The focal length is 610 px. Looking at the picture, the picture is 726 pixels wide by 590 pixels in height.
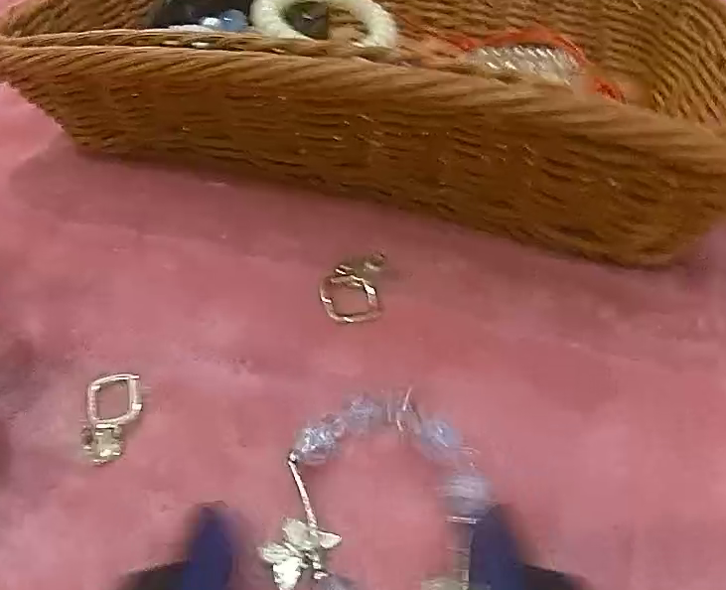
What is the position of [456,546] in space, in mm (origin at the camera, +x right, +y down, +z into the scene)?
(19, 50, 114)

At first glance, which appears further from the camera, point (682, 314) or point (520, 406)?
point (682, 314)

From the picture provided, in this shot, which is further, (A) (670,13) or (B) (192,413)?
(A) (670,13)

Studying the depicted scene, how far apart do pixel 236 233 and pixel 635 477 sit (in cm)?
13.1

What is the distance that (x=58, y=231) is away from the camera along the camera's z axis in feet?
0.618

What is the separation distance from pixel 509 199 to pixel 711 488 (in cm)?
9.5

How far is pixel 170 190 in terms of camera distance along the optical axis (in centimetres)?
20.3

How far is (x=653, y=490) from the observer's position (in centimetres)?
12.2

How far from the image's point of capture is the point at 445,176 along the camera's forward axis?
171 millimetres

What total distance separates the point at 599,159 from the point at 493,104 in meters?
0.029

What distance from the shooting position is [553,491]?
123 mm

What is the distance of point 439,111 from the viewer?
14.1 cm

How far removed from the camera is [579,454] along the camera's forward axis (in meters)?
0.129

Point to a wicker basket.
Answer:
[408,127]

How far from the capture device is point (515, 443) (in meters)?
0.132

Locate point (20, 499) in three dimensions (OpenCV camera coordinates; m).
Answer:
(-0.080, 0.045, 0.121)

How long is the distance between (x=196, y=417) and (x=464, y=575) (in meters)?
0.070

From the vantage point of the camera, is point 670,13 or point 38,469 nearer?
point 38,469
